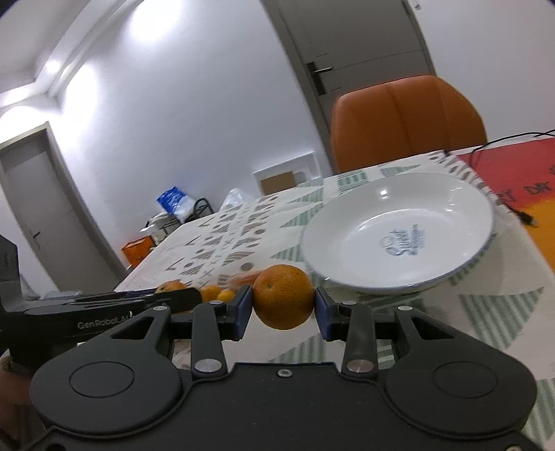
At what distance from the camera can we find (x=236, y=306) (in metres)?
0.101

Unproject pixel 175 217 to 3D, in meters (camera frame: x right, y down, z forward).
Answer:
(-0.913, -0.093, 2.023)

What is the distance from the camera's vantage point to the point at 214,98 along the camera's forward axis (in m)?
1.609

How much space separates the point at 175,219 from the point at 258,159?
0.880m

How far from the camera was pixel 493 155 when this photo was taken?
0.349 metres

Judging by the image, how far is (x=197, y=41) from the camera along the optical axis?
139.2 cm

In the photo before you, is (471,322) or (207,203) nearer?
(471,322)

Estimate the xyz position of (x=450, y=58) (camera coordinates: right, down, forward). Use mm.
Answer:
(894, -920, 951)

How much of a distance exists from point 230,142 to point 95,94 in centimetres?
151.3

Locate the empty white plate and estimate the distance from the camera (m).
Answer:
[451,194], 0.253 m

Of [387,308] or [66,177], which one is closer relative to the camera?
[387,308]

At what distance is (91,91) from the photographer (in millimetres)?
1665

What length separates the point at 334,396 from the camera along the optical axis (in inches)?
1.83

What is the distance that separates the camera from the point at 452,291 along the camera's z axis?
182 millimetres

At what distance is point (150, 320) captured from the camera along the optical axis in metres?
0.078

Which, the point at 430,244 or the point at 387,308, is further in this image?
the point at 430,244

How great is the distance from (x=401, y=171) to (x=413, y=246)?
22.0cm

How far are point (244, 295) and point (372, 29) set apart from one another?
1.749 metres
